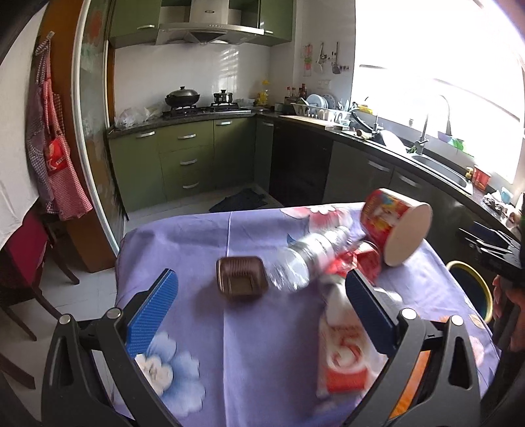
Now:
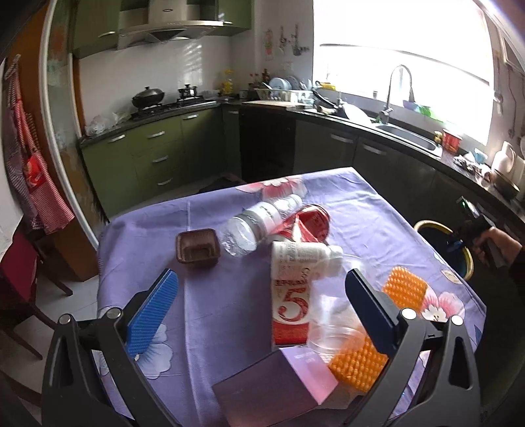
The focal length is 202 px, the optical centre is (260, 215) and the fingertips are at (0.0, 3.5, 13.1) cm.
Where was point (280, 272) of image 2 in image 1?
[341, 318]
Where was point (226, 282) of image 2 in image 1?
[271, 318]
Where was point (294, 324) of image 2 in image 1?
[347, 372]
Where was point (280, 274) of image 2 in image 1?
[341, 319]
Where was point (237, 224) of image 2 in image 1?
[288, 256]
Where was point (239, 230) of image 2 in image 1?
[290, 263]
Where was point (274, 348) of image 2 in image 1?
[324, 395]
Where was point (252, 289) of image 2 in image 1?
[299, 329]
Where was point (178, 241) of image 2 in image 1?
[219, 266]
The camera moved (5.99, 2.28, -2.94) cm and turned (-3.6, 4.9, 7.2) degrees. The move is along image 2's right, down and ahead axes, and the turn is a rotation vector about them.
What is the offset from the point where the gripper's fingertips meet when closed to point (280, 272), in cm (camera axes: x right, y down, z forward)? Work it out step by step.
In image 1: (341, 318)
Lens distortion: too large to triangulate
Depth ≈ 22.7 cm
Right of the camera ≈ 2.3 cm
Down from the camera ≈ 6.6 cm
Offset = (right, down, depth) - fingertips = (2.3, 6.6, 22.7) - (0.0, 3.5, 13.1) = (2.3, 3.1, 9.6) cm
Would closing now pinch that exact spot? no
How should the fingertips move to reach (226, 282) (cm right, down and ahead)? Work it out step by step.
In image 1: (271, 318)
Lens distortion: too large to triangulate
Depth ≈ 28.4 cm
Right of the camera ≈ -5.1 cm
Down from the camera ≈ 9.9 cm
Offset = (right, down, depth) - fingertips = (-5.1, 9.9, 28.4) - (0.0, 3.5, 13.1) = (-5.1, 6.4, 15.3) cm
Would closing now pinch that exact spot? no
